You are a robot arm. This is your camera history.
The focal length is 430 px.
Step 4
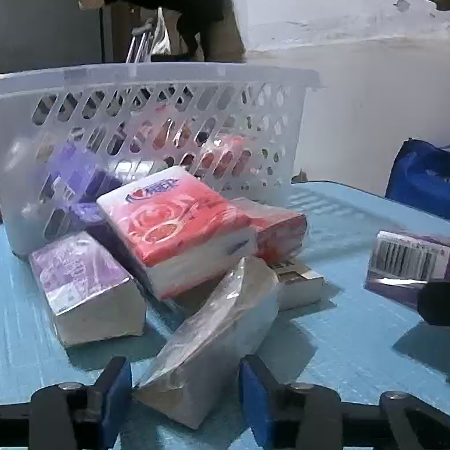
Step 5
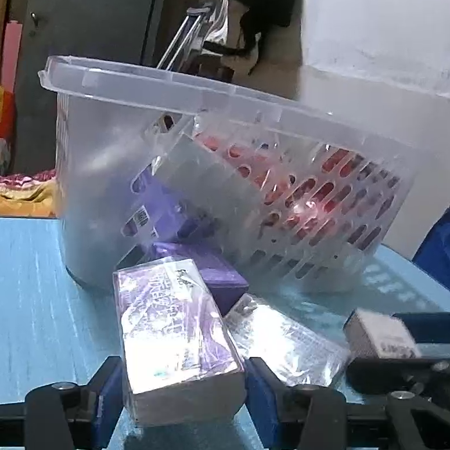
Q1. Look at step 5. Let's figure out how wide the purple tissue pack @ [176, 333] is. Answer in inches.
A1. roughly 1.5 in

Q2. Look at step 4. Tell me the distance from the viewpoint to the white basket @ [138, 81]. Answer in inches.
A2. It's 10.1 in away.

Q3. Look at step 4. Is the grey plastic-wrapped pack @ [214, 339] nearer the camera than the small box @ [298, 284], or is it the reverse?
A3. The grey plastic-wrapped pack, I think.

